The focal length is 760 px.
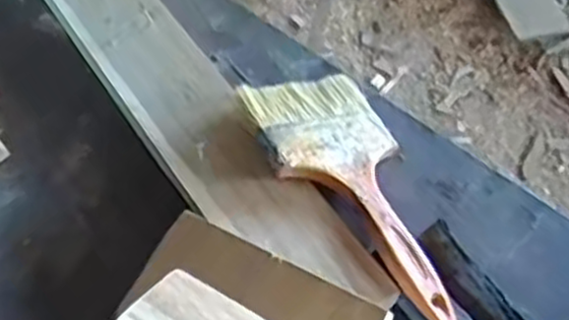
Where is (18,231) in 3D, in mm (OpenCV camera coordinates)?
(-165, 44, 467)

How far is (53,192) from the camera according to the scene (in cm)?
48.3

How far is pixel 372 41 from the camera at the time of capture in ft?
5.451

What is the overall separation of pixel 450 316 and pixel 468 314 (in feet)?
0.055

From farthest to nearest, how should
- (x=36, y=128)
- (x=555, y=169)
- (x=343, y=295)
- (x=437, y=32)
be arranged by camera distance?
(x=437, y=32)
(x=555, y=169)
(x=36, y=128)
(x=343, y=295)

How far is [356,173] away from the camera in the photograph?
46.0cm

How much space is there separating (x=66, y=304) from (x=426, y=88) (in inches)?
48.98

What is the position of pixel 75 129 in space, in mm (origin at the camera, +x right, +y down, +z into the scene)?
(-143, -21, 514)

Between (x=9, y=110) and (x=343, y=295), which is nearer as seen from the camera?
(x=343, y=295)

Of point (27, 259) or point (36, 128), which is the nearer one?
point (27, 259)

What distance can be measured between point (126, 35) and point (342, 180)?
0.637 ft

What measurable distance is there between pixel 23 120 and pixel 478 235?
31.2 cm

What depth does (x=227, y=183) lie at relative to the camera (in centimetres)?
45.9

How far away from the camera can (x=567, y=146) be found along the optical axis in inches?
57.38

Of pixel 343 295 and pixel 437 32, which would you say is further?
pixel 437 32

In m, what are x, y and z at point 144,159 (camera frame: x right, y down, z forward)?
(-0.092, -0.001, 0.493)

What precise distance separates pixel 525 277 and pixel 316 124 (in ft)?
0.507

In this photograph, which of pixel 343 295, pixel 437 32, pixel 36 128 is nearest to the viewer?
pixel 343 295

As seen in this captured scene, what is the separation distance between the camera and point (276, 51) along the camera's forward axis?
0.549 m

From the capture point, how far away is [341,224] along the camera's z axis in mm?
444

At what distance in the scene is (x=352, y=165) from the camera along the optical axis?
463mm

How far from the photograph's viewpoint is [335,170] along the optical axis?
45.5 cm

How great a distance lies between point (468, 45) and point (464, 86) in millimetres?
121
